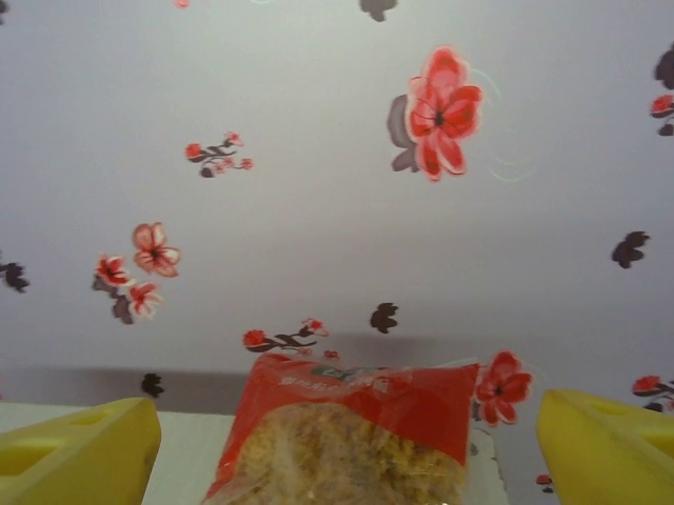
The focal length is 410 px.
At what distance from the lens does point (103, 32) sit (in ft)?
1.260

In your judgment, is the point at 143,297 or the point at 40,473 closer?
the point at 40,473

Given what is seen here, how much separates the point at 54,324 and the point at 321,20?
0.493 m

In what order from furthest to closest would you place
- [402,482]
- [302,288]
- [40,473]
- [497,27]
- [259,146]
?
[302,288], [259,146], [497,27], [402,482], [40,473]

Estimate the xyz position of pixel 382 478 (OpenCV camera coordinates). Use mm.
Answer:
(23, 119, 215)

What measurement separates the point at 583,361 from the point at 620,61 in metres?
0.325

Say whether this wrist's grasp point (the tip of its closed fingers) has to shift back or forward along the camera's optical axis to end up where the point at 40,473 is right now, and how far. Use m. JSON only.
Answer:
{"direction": "back", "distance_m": 0.032}

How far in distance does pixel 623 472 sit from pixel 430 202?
0.370m

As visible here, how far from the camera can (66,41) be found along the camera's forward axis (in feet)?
1.279

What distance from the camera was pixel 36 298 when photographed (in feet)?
1.683

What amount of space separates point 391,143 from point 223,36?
186 millimetres

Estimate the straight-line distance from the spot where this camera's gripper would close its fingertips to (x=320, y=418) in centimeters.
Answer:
16.4

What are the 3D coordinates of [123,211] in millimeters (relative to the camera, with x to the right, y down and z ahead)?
(-243, -46, 458)

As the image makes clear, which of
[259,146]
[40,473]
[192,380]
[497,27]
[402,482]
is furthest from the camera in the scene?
[192,380]

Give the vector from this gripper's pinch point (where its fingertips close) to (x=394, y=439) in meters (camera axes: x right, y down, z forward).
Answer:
(0.030, 0.072, 0.144)

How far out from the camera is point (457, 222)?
428 millimetres

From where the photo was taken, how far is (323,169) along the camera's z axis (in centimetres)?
42.0

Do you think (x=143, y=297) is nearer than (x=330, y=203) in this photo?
No

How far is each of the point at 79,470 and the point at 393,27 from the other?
0.389 metres

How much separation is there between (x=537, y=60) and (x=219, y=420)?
16.19 inches

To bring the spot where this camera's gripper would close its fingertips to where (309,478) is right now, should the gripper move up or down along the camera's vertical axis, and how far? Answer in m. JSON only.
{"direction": "down", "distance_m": 0.081}

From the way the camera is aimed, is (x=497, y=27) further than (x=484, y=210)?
No

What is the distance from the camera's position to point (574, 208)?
410 mm

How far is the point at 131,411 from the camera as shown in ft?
0.273

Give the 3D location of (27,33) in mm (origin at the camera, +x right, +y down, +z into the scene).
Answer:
(-299, -211, 389)

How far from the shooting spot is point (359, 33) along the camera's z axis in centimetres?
36.7

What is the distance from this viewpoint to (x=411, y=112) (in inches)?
15.34
